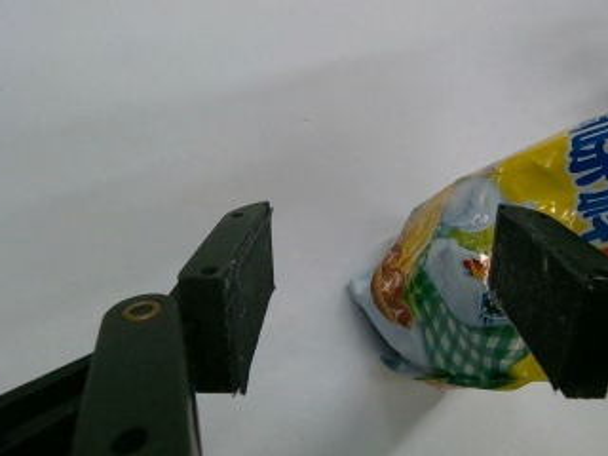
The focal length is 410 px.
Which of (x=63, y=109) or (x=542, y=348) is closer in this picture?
(x=542, y=348)

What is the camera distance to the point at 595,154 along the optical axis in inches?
5.18

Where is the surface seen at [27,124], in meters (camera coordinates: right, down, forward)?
(-0.124, -0.047, 0.197)

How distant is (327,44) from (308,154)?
0.093m

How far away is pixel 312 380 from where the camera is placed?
190 mm

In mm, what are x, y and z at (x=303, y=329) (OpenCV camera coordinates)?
(0, 49, 198)

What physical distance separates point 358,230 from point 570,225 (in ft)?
0.375

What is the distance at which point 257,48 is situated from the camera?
25.7 centimetres

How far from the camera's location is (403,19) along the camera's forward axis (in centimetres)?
31.6

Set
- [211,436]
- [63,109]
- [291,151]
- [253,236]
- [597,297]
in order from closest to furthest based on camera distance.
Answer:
[597,297], [253,236], [211,436], [63,109], [291,151]

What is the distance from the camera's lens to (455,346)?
15.0 centimetres

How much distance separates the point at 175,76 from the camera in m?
0.231

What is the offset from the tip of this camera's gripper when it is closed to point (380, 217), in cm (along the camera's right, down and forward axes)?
(2.5, -0.8, 12.8)

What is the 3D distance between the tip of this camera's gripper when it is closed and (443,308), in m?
0.064

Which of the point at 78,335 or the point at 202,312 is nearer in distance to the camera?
the point at 202,312

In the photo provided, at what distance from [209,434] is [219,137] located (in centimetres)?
14.2

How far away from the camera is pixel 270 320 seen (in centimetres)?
19.5

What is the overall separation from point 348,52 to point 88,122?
0.169 metres

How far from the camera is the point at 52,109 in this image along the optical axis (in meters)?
0.203

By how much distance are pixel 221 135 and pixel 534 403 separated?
231mm

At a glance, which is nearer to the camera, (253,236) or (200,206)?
(253,236)

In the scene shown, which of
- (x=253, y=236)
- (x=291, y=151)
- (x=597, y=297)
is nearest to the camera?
(x=597, y=297)

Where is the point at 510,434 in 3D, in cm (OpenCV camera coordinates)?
(11.1, 11.1, 21.1)

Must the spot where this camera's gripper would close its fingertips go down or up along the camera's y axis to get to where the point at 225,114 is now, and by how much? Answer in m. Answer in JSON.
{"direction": "up", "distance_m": 0.064}

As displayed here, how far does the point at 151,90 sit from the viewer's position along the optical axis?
8.78 inches

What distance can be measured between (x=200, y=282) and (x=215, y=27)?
0.224 meters

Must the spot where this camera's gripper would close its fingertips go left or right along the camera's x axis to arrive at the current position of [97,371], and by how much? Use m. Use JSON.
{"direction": "left", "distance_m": 0.049}
